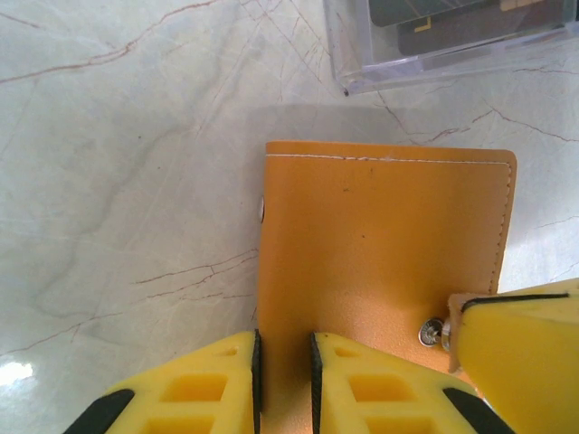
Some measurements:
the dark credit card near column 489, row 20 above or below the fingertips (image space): above
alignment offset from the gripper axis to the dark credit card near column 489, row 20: 2.0 in to the right, then 3.1 in up
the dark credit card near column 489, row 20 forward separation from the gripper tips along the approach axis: 1.3 in
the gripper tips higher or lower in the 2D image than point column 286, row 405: higher
